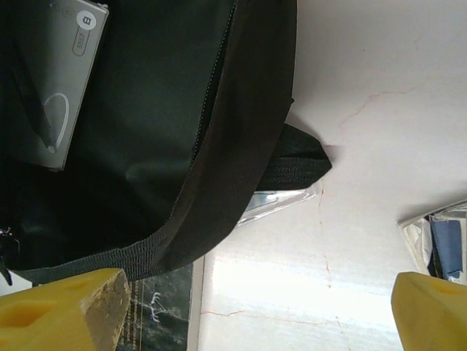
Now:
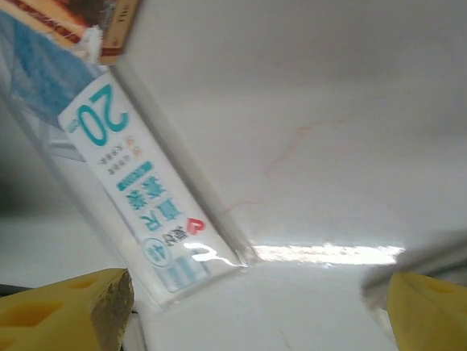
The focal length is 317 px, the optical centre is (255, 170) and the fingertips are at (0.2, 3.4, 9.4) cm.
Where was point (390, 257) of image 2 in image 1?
[423, 198]
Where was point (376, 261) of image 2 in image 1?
[411, 201]
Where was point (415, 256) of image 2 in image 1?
[442, 199]
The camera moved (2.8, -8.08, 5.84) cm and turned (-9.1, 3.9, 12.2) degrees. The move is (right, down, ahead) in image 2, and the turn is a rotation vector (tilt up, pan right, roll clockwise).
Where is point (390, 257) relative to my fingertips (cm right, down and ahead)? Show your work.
In image 1: (423, 198)
Lens distortion: small
With the camera's turn undone = (423, 198) rotated by (9.1, -3.9, -12.2) degrees = (394, 115)
Shift in y = 115 - 257 = -142 px
Pixels from centre = 115 - 170 = -55 px
Depth = (focal length · move down - pixels from centre · move ahead) / shift = (317 · (-8.08) - (-55) · 5.84) / (-142) = (-2561.36 - (-321.2)) / (-142) = -2240.16 / (-142) = 15.8 cm
Right of the camera = (x - centre x) · depth / focal length = (390 - 255) · 15.8 / 317 = 6.7 cm
Down from the camera = (y - centre y) · depth / focal length = (257 - 170) · 15.8 / 317 = 4.3 cm
Offset = (right, down, depth) - fingertips = (6.7, 4.3, 15.8) - (0.2, 3.4, 9.4) = (6.5, 0.9, 6.4) cm
Between the fingers? no
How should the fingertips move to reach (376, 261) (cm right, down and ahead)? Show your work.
In image 1: (411, 201)
Lens distortion: small
With the camera's turn undone = (411, 201) rotated by (9.1, -3.9, -12.2) degrees = (384, 120)
Shift in y = 120 - 261 = -141 px
Pixels from centre = 120 - 170 = -50 px
Depth = (focal length · move down - pixels from centre · move ahead) / shift = (317 · (-8.08) - (-50) · 5.84) / (-141) = (-2561.36 - (-292)) / (-141) = -2269.36 / (-141) = 16.1 cm
Right of the camera = (x - centre x) · depth / focal length = (376 - 255) · 16.1 / 317 = 6.1 cm
Down from the camera = (y - centre y) · depth / focal length = (261 - 170) · 16.1 / 317 = 4.6 cm
Offset = (right, down, depth) - fingertips = (6.1, 4.6, 16.1) - (0.2, 3.4, 9.4) = (5.9, 1.2, 6.7) cm
Between the fingers? no
